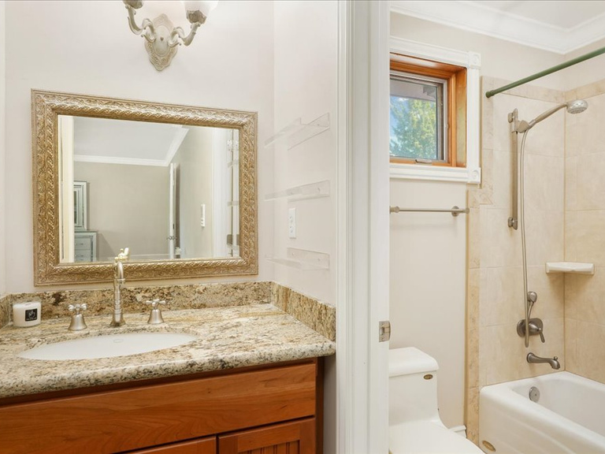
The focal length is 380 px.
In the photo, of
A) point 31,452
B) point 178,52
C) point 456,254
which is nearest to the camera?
point 31,452

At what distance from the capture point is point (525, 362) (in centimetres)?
225

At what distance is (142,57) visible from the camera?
58.9 inches

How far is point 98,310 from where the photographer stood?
143cm

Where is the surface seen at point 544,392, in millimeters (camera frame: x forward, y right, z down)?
(2266, 1406, 966)

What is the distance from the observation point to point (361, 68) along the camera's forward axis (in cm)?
109

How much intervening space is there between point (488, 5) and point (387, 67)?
1403 mm

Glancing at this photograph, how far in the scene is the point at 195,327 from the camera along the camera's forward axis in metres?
1.32

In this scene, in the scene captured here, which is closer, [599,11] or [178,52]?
[178,52]

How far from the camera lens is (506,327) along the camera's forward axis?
220 cm

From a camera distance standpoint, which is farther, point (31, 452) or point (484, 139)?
point (484, 139)

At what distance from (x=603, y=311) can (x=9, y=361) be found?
8.99 ft

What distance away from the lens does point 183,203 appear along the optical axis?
156 cm

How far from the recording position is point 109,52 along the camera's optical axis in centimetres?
145

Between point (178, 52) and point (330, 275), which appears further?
point (178, 52)

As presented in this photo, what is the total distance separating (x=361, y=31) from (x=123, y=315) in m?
1.26

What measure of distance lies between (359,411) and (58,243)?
1.22 m

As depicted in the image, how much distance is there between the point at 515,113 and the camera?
2.17 meters

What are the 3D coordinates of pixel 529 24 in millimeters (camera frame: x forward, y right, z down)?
(2226, 1298, -1158)

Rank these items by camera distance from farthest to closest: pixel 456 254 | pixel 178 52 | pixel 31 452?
pixel 456 254, pixel 178 52, pixel 31 452

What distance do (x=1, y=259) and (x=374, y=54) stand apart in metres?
1.43

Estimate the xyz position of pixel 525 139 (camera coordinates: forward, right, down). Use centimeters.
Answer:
(222, 127, -50)

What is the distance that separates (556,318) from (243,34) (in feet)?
7.79
